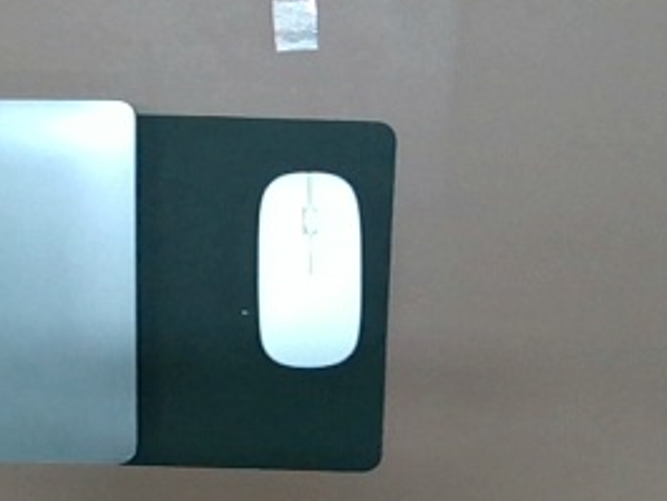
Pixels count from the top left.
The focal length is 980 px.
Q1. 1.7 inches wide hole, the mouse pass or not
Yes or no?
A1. no

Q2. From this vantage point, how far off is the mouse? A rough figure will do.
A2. I'd say 22 inches.

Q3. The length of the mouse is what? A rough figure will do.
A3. 4 inches, roughly.

